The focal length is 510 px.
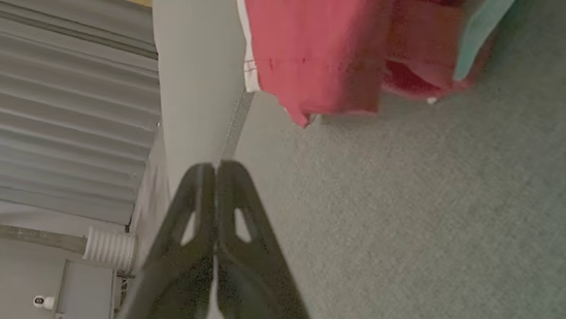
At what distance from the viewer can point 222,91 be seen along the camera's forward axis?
0.692 meters

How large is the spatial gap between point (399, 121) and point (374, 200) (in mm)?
36

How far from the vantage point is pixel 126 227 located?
4.463 m

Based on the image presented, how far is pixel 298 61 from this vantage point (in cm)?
17.9

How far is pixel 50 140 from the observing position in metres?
3.964

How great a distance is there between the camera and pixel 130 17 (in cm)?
367.2

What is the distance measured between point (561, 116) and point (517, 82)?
0.021m

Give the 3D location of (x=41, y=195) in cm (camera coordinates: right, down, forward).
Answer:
(-206.7, 31.6, 414.8)

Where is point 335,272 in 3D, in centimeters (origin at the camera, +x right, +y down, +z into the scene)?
(2.4, 5.3, 24.6)

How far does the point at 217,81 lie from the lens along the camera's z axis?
70.6 cm

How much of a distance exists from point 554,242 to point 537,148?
0.028m

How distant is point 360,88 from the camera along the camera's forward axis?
0.147m

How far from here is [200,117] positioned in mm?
745

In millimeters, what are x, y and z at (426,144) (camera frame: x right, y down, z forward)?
(55, -6, 207)

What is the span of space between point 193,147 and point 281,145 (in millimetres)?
440

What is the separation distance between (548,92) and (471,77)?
1.01 inches

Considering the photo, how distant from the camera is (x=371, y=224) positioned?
0.752 feet
